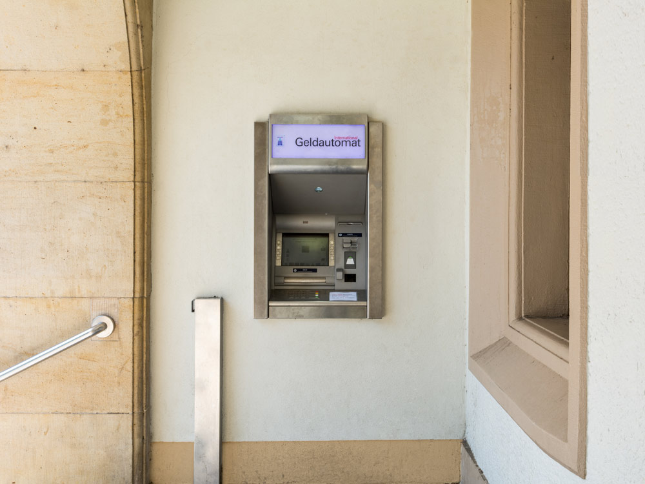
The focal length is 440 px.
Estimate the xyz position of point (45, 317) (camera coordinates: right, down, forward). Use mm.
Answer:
(-1681, 456, 2652)

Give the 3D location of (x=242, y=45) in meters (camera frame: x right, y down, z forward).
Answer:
(-0.49, -1.22, 2.71)

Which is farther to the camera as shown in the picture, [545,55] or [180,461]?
[180,461]

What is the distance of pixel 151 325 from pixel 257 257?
0.81m

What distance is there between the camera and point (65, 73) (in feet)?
8.57

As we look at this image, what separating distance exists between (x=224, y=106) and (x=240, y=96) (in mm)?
121

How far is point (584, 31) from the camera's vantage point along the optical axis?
1.29m

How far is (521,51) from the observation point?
2.00 metres

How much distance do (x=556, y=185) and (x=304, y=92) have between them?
5.06 feet

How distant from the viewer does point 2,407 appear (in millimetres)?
2627

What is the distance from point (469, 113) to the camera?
8.89ft

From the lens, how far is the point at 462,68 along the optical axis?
2715 mm

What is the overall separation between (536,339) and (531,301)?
0.88 feet

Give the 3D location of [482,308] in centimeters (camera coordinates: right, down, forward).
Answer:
(89, 37, 243)

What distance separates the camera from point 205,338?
106 inches

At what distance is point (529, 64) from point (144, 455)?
3.01 meters

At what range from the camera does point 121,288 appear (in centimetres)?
266

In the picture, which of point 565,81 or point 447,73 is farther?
point 447,73

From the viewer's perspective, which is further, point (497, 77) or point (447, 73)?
point (447, 73)

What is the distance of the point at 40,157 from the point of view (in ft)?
8.66

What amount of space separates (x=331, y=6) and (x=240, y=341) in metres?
2.16
